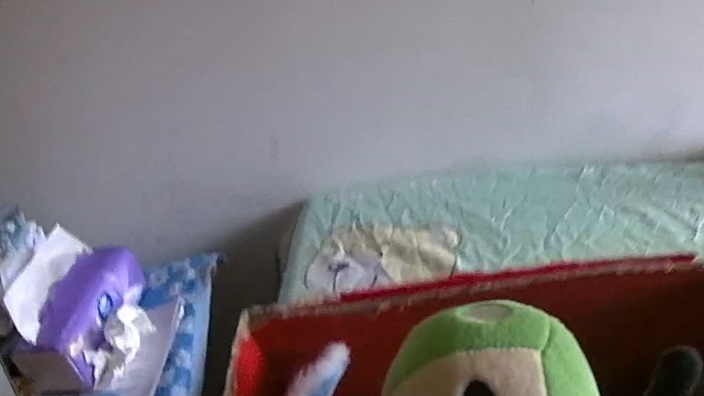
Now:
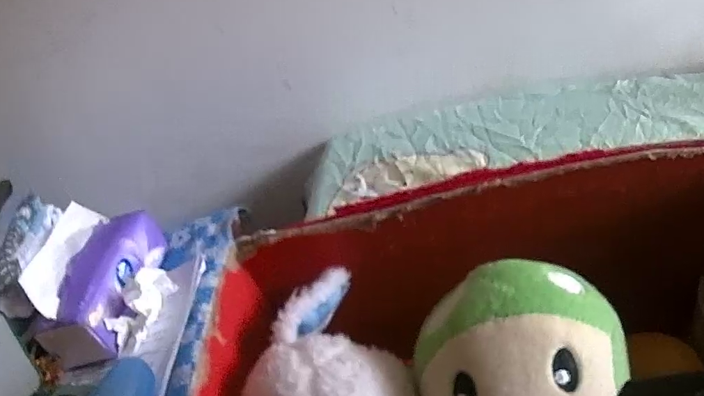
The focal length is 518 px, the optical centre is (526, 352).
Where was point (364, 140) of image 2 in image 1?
[343, 205]
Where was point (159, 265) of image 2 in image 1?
[138, 303]
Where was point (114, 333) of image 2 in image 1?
[92, 366]
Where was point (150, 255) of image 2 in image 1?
[129, 292]
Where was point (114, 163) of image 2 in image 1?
[98, 191]
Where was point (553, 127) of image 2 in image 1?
[522, 210]
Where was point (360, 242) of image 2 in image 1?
[362, 327]
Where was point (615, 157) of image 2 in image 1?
[588, 270]
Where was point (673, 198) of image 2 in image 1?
[634, 306]
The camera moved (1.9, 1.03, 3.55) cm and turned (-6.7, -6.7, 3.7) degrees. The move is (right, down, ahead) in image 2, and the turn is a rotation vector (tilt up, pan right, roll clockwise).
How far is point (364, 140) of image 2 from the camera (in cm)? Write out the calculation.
Match in image 1: (343, 205)
Lens distortion: too large to triangulate
Depth ~ 51.0 cm
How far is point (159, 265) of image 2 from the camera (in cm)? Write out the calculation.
Match in image 1: (138, 303)
Lens distortion: too large to triangulate
Depth ~ 43.4 cm
